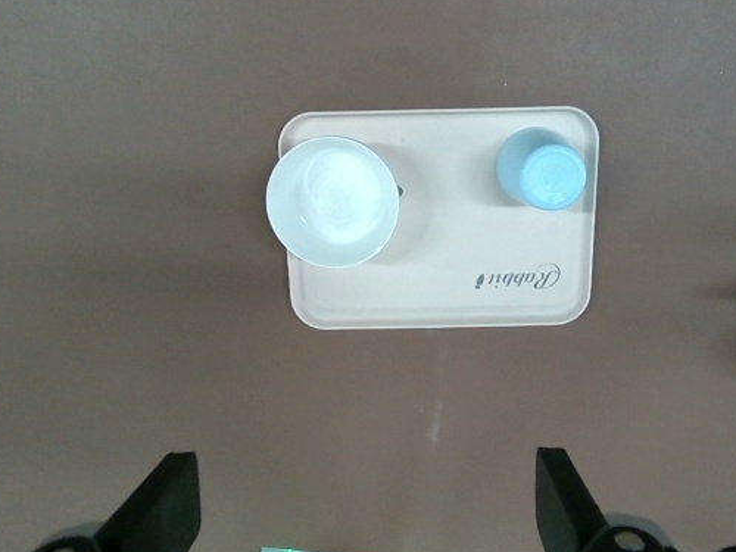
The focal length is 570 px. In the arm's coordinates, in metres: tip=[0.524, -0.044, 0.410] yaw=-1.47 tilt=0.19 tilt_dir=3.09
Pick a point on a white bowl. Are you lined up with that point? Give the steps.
White bowl: at (331, 199)
Spot straight below the gripper: (408, 194)
Offset right in the picture ~ -0.072 m
Offset up in the picture ~ -0.001 m
Picture right, in the arm's axes = (cos(yaw), sin(yaw)) = (cos(-1.47), sin(-1.47)) = (0.101, -0.995)
Picture up, in the arm's axes = (-sin(yaw), cos(yaw)) = (0.995, 0.101)
Move = offset right * picture right + offset up * picture up = -0.072 * (0.101, -0.995) + (-0.001) * (0.995, 0.101) = (-0.008, 0.072) m
Target = tip + move = (0.524, -0.044) + (-0.008, 0.072) = (0.516, 0.028) m
Length of the move = sqrt((-0.008)**2 + 0.072**2) = 0.072 m
Lined up (within 0.02 m)? 0.072 >= 0.02, so no
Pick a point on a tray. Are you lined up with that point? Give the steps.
Tray: at (433, 283)
Spot straight below the gripper: (408, 194)
Offset right in the picture ~ 0.025 m
Offset up in the picture ~ -0.092 m
Picture right, in the arm's axes = (cos(yaw), sin(yaw)) = (cos(-1.47), sin(-1.47)) = (0.101, -0.995)
Picture up, in the arm's axes = (-sin(yaw), cos(yaw)) = (0.995, 0.101)
Move = offset right * picture right + offset up * picture up = 0.025 * (0.101, -0.995) + (-0.092) * (0.995, 0.101) = (-0.089, -0.034) m
Target = tip + move = (0.524, -0.044) + (-0.089, -0.034) = (0.435, -0.078) m
Length of the move = sqrt((-0.089)**2 + (-0.034)**2) = 0.095 m
Lined up (within 0.02 m)? 0.095 >= 0.02, so no
